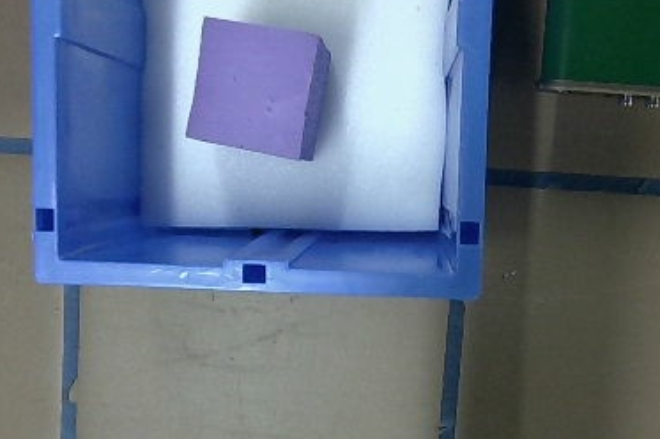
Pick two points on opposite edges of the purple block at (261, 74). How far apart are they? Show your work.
True span ~ 6.0 cm
Opposite edges: (249, 151), (269, 27)
Span in pixels = sqrt((269 - 249)**2 + (151 - 27)**2) = 126 px
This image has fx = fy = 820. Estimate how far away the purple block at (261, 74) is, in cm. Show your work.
Distance from the camera = focal length * true span / span in pixels = 820 * 6.0 / 126 = 39.0 cm
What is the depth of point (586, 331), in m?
0.495
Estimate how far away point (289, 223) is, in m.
0.461
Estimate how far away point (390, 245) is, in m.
0.448
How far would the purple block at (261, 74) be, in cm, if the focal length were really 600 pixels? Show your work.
Distance from the camera = focal length * true span / span in pixels = 600 * 6.0 / 126 = 28.6 cm
